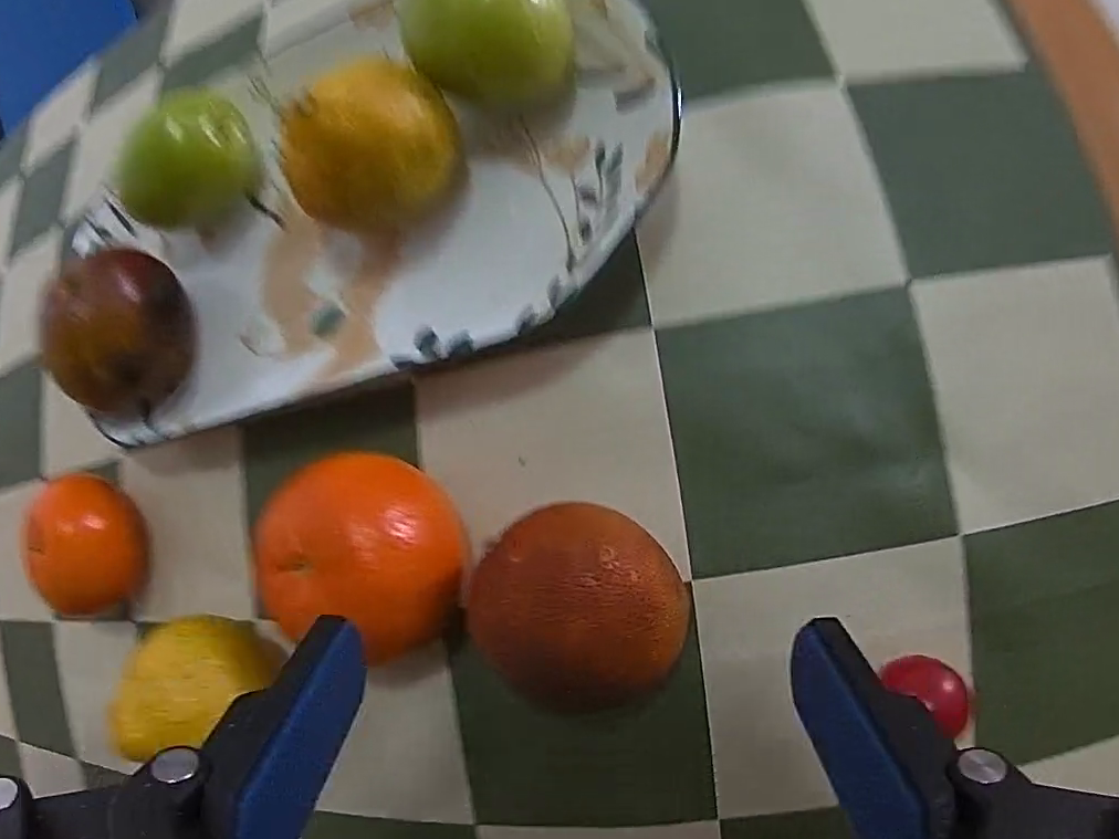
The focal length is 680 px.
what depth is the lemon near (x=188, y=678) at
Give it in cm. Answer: 17.8 centimetres
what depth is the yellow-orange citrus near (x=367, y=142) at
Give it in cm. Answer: 17.9 centimetres
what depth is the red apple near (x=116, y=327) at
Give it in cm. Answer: 20.0 centimetres
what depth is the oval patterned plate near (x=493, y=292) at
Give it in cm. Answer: 20.4 centimetres
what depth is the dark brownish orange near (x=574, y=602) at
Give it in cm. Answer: 15.1 centimetres
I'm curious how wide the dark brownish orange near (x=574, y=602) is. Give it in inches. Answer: 2.1 inches
